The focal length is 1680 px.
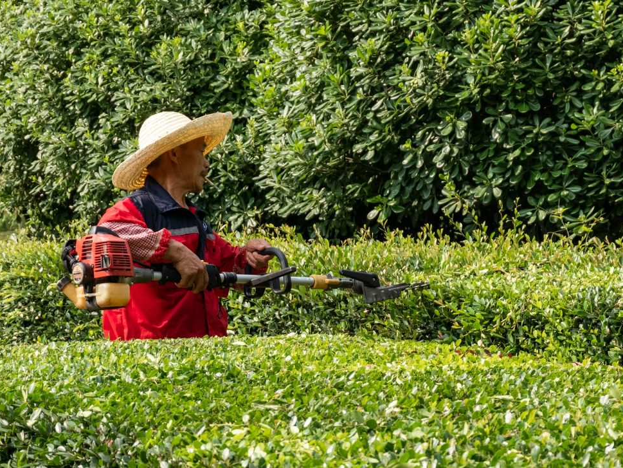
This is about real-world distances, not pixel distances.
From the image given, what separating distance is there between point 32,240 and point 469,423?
14.2 metres

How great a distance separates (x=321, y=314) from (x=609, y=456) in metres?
6.28

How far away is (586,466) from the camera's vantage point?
4823 mm

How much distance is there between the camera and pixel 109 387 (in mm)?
6208

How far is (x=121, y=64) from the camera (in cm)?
1882

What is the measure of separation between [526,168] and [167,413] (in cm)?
839

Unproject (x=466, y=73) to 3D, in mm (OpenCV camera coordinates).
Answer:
(1254, -1301, 13614)

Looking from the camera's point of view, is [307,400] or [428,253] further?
[428,253]

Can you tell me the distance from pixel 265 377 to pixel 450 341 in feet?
11.9

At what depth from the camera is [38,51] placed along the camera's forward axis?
20.3 m

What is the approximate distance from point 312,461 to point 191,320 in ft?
15.0

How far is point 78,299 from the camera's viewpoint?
8121 mm

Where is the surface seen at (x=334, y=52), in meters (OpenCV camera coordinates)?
(0.21, -1.65, 15.34)

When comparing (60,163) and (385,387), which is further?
(60,163)

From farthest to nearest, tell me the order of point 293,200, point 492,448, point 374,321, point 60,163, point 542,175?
point 60,163, point 293,200, point 542,175, point 374,321, point 492,448

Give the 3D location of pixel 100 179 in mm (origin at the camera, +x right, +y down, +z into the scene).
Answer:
(-2317, -593, 18460)

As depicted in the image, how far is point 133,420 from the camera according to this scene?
18.1ft

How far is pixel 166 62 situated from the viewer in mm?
17916

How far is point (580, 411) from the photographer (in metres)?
5.79

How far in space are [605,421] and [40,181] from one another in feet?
52.7

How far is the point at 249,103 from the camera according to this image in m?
17.9

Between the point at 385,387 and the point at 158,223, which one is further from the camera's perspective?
the point at 158,223

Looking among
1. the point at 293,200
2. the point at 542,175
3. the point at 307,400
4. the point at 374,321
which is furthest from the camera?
the point at 293,200
